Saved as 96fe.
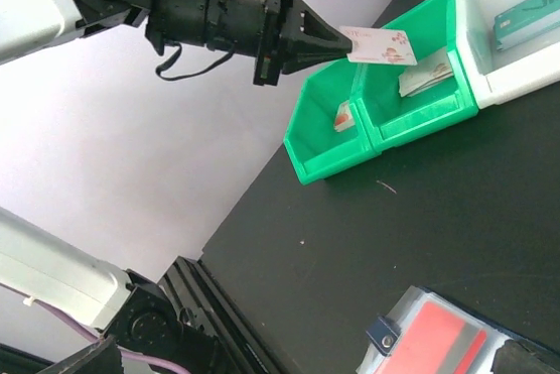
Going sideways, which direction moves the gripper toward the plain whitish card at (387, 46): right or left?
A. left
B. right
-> B
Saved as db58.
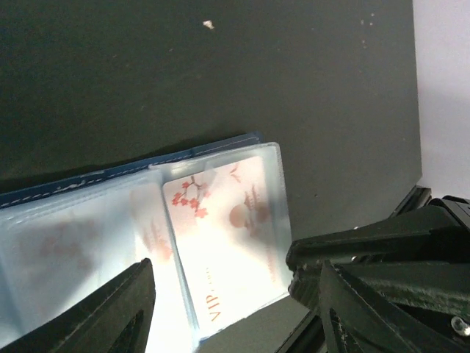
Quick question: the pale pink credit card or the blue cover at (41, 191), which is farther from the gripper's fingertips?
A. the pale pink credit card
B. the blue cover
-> B
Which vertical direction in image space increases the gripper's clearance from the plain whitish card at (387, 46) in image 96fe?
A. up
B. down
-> B
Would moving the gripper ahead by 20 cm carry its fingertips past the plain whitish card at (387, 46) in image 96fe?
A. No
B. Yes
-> A
